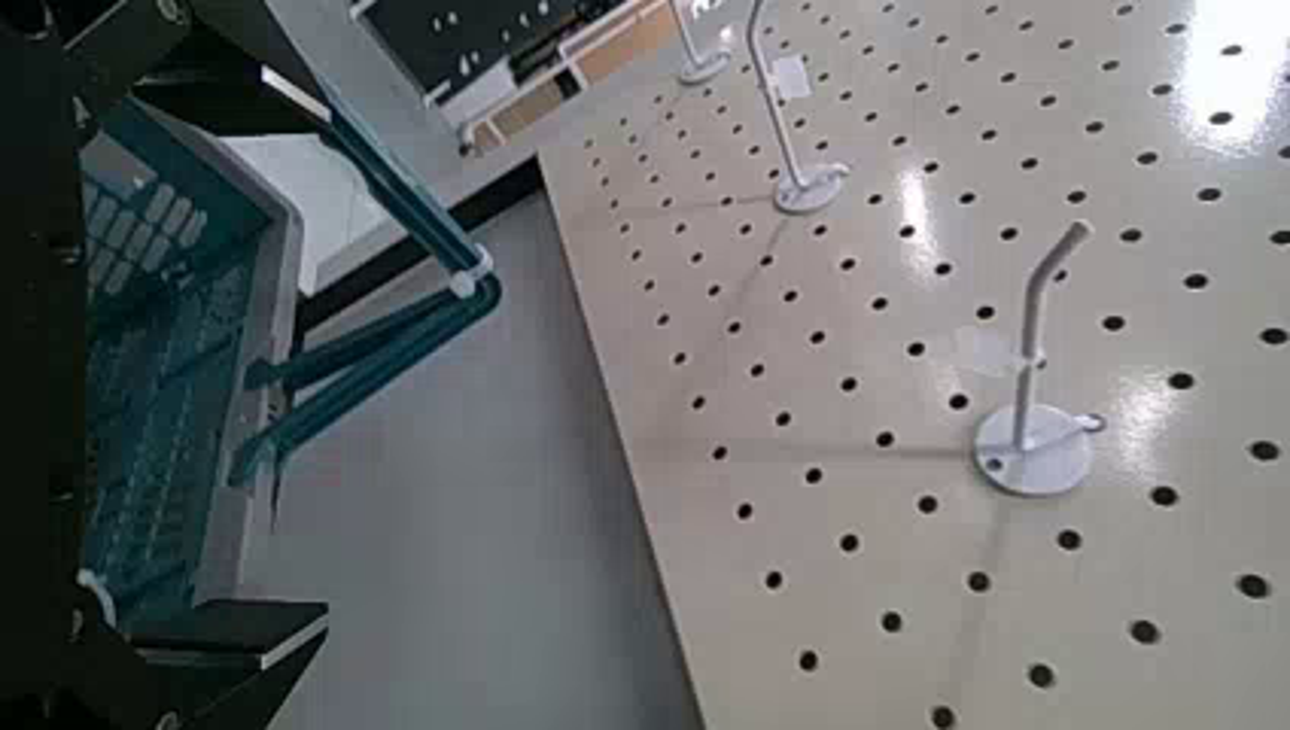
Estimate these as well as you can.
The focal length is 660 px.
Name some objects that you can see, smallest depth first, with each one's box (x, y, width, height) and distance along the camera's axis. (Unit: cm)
- white metal hook: [974, 222, 130, 274], 21.0 cm
- beige perforated board: [542, 0, 748, 730], 26.3 cm
- white metal hook: [745, 0, 104, 213], 33.2 cm
- white metal hook: [666, 0, 64, 85], 45.3 cm

